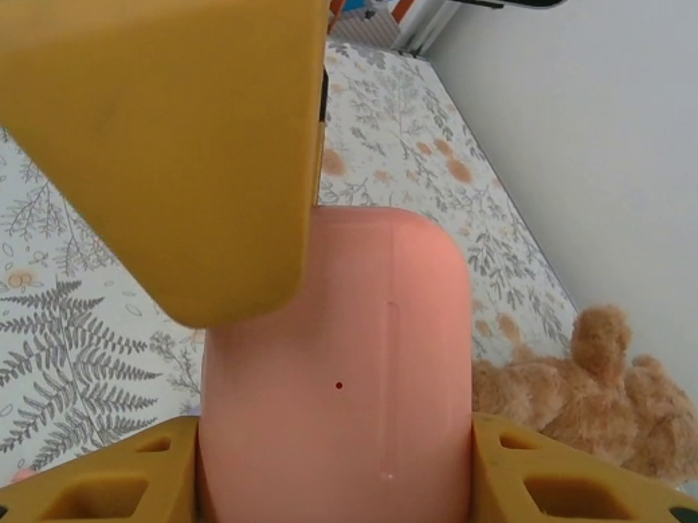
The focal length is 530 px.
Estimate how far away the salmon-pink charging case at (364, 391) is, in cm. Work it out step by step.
Physical size: about 4.2 cm
Opposite edges: (203, 391), (470, 391)
Size in the image = 470 - 203 = 267 px
Depth = focal length * physical size / size in the image = 530 * 4.2 / 267 = 8.3 cm
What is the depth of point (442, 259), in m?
0.086
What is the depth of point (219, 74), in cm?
4.5
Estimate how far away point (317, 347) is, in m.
0.081
